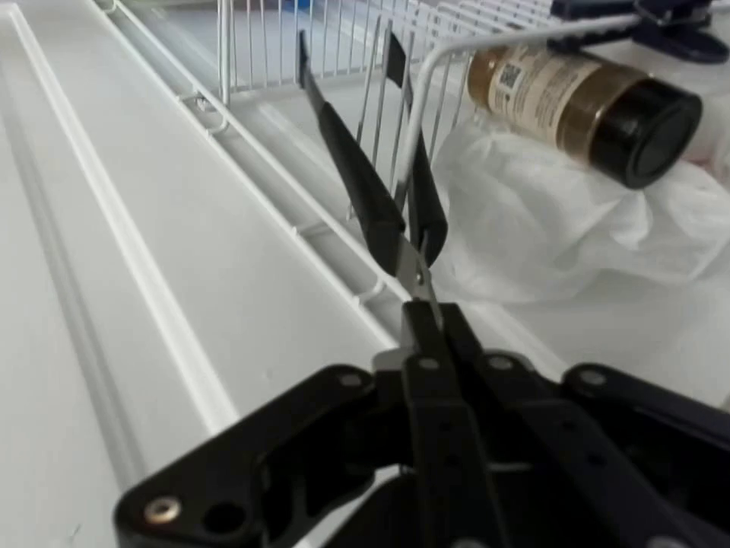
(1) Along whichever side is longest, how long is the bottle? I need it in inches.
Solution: 4.2
